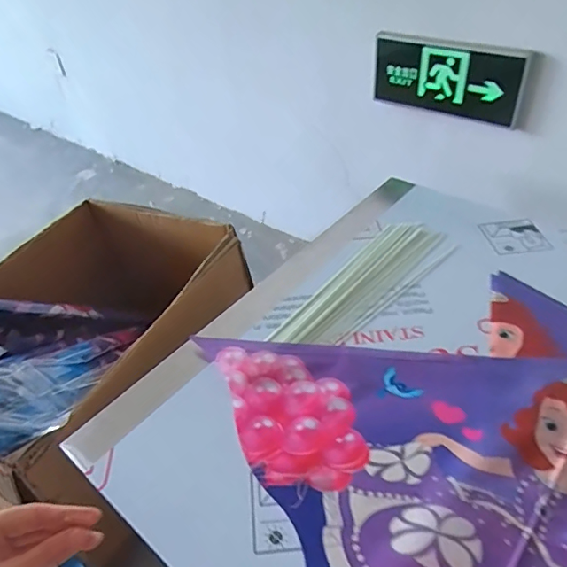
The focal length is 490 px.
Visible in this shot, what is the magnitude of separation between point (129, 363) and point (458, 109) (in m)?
0.860

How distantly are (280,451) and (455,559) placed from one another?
0.215 meters

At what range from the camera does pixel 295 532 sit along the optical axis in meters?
0.519

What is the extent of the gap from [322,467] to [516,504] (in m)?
0.207

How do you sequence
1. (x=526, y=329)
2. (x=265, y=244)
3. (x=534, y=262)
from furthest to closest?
1. (x=265, y=244)
2. (x=534, y=262)
3. (x=526, y=329)

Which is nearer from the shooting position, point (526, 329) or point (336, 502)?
point (336, 502)

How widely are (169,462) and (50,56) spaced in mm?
2036

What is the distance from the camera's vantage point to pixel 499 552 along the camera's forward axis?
1.592ft

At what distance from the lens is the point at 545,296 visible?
2.467ft

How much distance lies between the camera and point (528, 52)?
0.926m

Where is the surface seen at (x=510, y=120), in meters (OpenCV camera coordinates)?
(0.473, -0.339, 1.027)

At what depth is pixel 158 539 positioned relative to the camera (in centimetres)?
53.5

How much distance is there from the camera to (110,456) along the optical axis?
1.997 ft

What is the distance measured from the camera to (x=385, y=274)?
0.810 meters

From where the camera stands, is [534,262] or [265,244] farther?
[265,244]

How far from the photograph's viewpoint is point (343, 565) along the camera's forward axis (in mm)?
490

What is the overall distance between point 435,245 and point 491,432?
362 millimetres

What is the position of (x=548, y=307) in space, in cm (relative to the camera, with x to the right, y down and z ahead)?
(39.3, 3.6, 73.0)

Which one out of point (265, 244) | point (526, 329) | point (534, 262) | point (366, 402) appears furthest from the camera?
point (265, 244)

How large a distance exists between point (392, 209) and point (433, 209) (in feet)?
0.252

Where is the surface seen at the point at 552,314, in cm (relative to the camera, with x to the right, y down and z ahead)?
(39.1, 4.4, 71.8)

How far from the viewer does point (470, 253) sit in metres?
0.833

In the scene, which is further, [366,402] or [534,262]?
[534,262]
